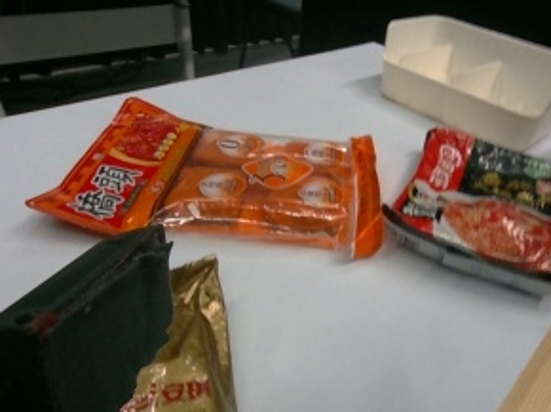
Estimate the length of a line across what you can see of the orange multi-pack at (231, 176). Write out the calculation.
Actual span ≈ 25.2 cm
Opposite edges: (78, 162), (379, 190)
Apparent span = √((379 - 78)² + (190 - 162)²) = 302 px
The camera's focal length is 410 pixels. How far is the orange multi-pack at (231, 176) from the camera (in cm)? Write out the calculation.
Depth = focal length × actual span / apparent span = 410 × 25.2 / 302 = 34.2 cm
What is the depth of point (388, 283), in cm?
29.9
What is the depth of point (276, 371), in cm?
23.5
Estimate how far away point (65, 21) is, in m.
1.475
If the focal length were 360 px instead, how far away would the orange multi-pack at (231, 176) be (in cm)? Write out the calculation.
Depth = focal length × actual span / apparent span = 360 × 25.2 / 302 = 30.0 cm
